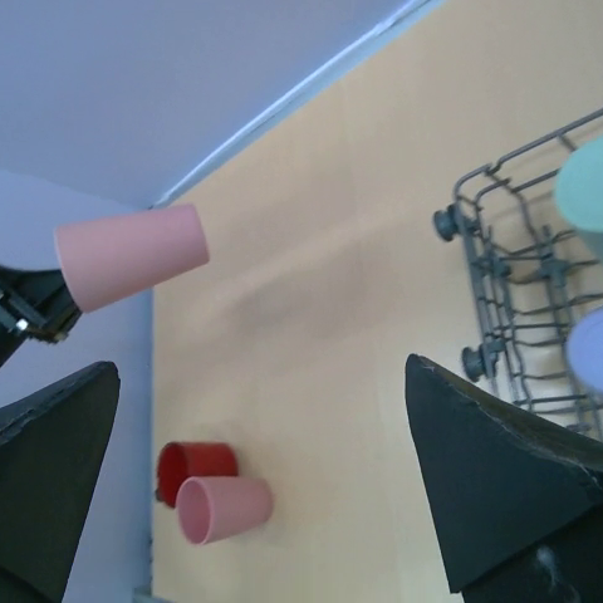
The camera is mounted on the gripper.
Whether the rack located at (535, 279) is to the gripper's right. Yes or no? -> Yes
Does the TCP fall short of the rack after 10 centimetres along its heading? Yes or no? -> Yes
